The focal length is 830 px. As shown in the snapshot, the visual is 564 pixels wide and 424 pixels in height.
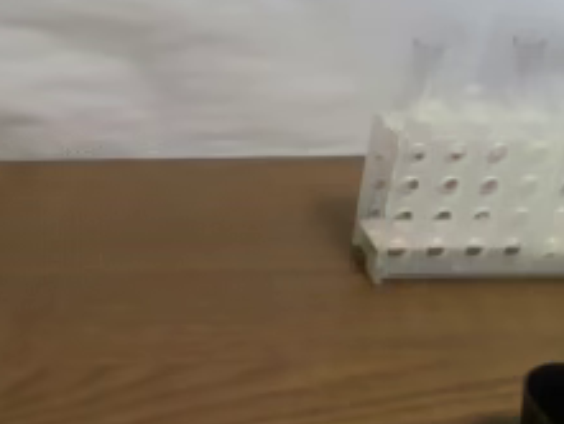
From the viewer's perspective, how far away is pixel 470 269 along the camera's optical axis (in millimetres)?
516

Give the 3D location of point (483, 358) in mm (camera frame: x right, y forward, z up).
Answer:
(98, 446, -75)

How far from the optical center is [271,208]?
1.900 ft

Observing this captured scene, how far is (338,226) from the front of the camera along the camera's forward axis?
0.564 metres

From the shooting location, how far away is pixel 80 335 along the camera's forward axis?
422mm

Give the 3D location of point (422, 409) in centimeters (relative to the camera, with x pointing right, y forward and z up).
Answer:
(6.3, 40.3, -9.2)

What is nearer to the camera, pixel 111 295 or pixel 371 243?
pixel 111 295

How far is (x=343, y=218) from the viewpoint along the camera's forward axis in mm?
573

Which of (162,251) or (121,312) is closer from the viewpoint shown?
(121,312)

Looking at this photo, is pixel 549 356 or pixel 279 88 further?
pixel 279 88

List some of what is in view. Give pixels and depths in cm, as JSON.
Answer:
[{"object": "test tubes", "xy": [534, 67], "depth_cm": 67.3}]

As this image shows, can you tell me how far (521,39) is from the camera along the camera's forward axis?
2.162 feet

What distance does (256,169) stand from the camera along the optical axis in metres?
0.630

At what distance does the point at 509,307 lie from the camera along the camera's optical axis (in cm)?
49.3

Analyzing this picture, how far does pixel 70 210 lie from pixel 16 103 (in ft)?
0.347

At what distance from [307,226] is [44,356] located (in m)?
0.216

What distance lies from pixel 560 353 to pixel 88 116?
1.157 feet

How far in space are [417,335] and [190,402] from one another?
0.443 feet
